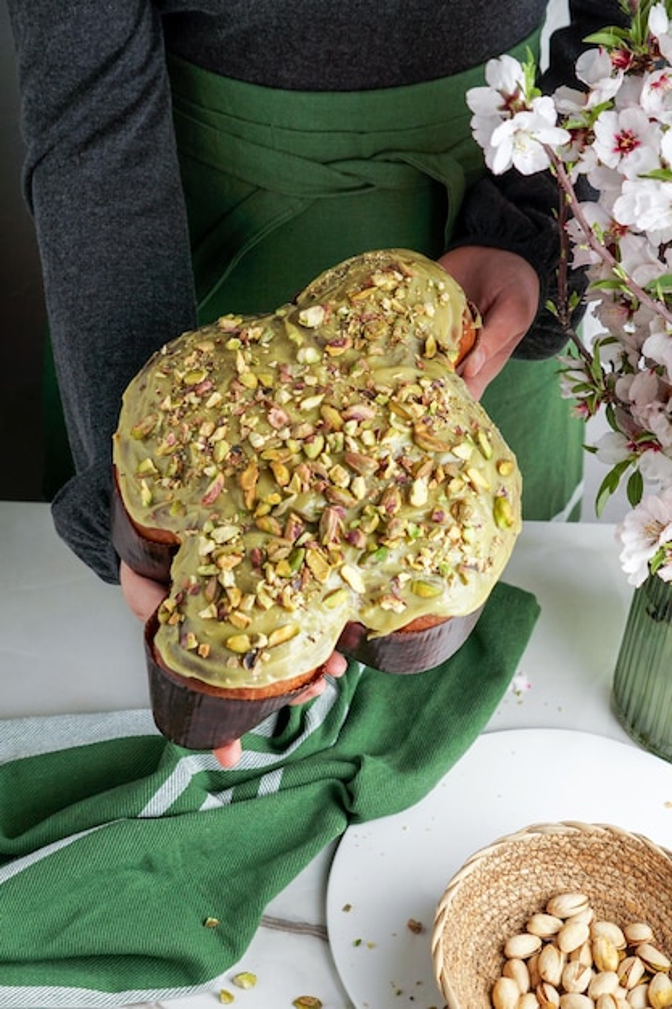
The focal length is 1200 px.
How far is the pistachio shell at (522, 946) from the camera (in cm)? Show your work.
Opposite edges: (504, 946), (541, 946)
Real size ≈ 2.4 cm
Size in the image = 541 - 504 = 37 px
Depth = focal length · real size / size in the image = 1200 · 2.4 / 37 = 77.8 cm
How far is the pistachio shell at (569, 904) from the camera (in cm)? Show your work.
Opposite edges: (545, 910), (587, 900)
Real size ≈ 2.9 cm
Size in the image = √((587 - 545)² + (910 - 900)²) = 43 px
Depth = focal length · real size / size in the image = 1200 · 2.9 / 43 = 80.9 cm
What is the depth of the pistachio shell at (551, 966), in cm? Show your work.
Opposite edges: (551, 944), (551, 985)
Real size ≈ 2.7 cm
Size in the image = 985 - 944 = 41 px
Depth = focal length · real size / size in the image = 1200 · 2.7 / 41 = 79.0 cm
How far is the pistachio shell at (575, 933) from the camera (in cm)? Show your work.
Opposite edges: (572, 918), (572, 952)
Real size ≈ 2.2 cm
Size in the image = 952 - 918 = 34 px
Depth = focal length · real size / size in the image = 1200 · 2.2 / 34 = 77.6 cm
